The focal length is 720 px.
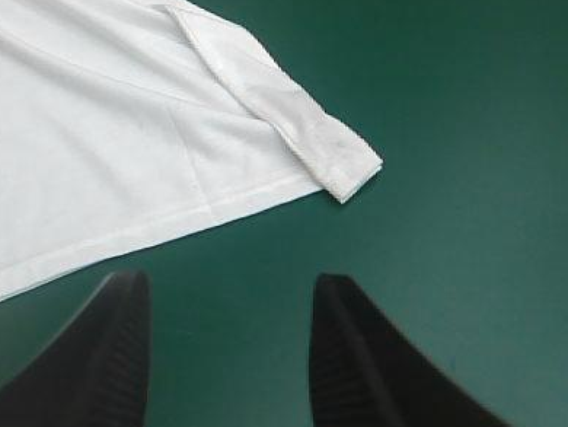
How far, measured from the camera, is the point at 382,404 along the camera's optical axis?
0.084 m

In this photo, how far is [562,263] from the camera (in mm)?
468

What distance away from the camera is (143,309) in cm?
11.2

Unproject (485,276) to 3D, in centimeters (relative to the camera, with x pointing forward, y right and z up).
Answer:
(46.3, 12.3, -3.7)

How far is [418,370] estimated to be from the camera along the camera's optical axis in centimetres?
9.3

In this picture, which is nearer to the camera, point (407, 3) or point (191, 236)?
point (191, 236)

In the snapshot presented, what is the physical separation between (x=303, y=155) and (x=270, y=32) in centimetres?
13.1

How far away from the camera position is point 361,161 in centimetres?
49.8

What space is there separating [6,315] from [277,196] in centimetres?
18.8

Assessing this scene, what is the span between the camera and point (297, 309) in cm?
44.8

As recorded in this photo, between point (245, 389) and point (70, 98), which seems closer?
point (245, 389)

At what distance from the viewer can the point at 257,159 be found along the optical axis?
0.503m

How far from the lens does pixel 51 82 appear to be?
53.6 centimetres

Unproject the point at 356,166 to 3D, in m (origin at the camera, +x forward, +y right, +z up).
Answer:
(0.495, 0.049, 0.032)

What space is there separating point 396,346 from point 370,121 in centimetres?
43.7

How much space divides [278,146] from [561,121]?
0.200 m

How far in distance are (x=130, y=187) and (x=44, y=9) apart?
19.7 centimetres

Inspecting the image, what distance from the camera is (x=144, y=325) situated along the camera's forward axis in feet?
0.373

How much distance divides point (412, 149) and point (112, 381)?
0.439 metres

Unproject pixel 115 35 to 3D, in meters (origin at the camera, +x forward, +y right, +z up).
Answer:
(0.552, -0.133, 0.141)
